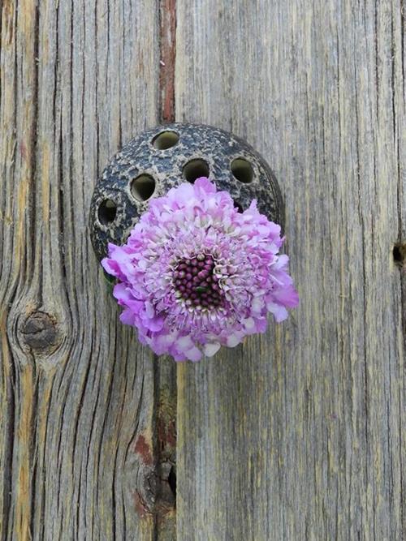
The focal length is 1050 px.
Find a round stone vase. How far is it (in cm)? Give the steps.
Pixel: (172, 169)
Endpoints: (92, 195), (263, 160)
Apparent size = √((263 - 92)² + (195 - 160)²) = 175 px
True size ≈ 6.5 cm
Depth = focal length × true size / apparent size = 1050 × 6.5 / 175 = 39.0 cm
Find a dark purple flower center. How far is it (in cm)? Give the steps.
Pixel: (197, 282)
Endpoints: (186, 259), (211, 308)
Apparent size = √((211 - 186)² + (308 - 259)²) = 55 px
True size ≈ 1.9 cm
Depth = focal length × true size / apparent size = 1050 × 1.9 / 55 = 36.3 cm
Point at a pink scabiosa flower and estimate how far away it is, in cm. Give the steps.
Pixel: (200, 272)
Endpoints: (114, 287), (287, 258)
Apparent size = √((287 - 114)² + (287 - 258)²) = 175 px
True size ≈ 6.1 cm
Depth = focal length × true size / apparent size = 1050 × 6.1 / 175 = 36.6 cm
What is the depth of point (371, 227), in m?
0.441
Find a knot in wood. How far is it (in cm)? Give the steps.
Pixel: (41, 332)
Endpoints: (32, 313), (49, 352)
Apparent size = √((49 - 32)² + (352 - 313)²) = 43 px
True size ≈ 1.8 cm
Depth = focal length × true size / apparent size = 1050 × 1.8 / 43 = 44.0 cm
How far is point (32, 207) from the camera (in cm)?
45.1
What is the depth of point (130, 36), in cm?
45.1
